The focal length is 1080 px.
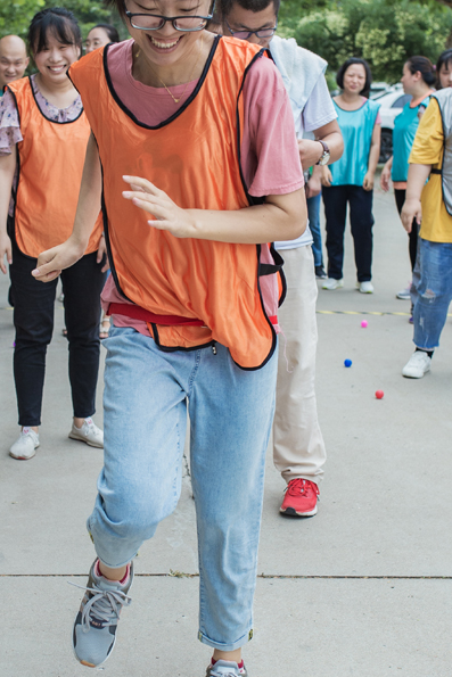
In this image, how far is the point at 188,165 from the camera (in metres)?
2.42

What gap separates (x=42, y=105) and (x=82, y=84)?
2421 millimetres

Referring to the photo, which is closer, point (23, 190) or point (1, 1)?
point (23, 190)

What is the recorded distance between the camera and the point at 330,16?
111ft

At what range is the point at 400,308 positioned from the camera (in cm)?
899

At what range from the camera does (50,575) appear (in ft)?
12.1

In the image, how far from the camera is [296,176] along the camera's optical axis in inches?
96.6

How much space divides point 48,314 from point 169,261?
2.59 m

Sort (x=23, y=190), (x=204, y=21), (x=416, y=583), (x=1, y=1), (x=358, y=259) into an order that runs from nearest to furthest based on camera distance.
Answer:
(x=204, y=21) < (x=416, y=583) < (x=23, y=190) < (x=358, y=259) < (x=1, y=1)

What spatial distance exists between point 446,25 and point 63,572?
1297 inches

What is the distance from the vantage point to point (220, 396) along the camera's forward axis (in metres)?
2.60

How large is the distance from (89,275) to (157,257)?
8.48ft

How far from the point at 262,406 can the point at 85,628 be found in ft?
2.53

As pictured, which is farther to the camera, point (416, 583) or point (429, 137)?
point (429, 137)

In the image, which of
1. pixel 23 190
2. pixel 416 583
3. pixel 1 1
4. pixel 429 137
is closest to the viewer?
pixel 416 583

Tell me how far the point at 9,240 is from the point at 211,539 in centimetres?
292

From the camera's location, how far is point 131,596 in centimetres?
361

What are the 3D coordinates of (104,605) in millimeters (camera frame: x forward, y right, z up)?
(2793, -316, -695)

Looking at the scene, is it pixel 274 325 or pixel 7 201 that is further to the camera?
pixel 7 201

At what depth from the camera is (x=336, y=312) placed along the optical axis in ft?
28.8

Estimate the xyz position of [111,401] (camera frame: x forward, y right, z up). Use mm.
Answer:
(2616, -279, -152)

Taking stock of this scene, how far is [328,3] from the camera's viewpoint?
79.8 ft

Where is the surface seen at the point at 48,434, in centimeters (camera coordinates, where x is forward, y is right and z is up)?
(535, -88, -48)
